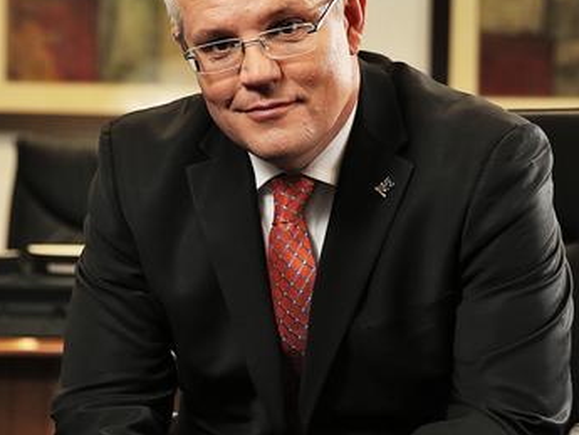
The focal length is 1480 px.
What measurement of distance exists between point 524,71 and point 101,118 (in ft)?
4.50

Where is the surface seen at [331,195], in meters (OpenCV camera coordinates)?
(0.06, -0.03, 1.99)

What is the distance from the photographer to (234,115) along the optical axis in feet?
6.27

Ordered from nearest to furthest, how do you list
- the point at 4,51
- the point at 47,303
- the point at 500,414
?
the point at 500,414 < the point at 47,303 < the point at 4,51

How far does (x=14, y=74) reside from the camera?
15.6 ft

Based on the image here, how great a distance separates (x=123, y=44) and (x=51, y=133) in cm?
37

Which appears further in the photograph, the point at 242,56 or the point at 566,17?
the point at 566,17

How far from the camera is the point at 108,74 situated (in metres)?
4.78

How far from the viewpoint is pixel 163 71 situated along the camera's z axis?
4785 millimetres

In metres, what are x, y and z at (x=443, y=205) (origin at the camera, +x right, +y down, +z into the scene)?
(0.20, -0.02, 1.91)

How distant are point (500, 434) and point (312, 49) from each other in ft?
1.77

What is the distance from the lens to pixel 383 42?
481cm

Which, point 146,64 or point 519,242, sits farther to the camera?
point 146,64

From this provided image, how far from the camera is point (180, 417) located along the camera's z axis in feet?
6.86

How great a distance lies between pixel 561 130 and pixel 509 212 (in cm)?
41

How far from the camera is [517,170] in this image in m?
1.92

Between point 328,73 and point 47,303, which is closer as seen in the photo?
point 328,73

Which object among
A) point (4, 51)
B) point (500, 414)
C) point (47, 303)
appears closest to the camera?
point (500, 414)

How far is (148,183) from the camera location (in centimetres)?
202

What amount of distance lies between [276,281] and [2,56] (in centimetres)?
302

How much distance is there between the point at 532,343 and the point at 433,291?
0.14m

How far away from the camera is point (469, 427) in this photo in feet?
5.84

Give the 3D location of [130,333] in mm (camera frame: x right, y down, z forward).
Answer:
(-213, 155, 1981)
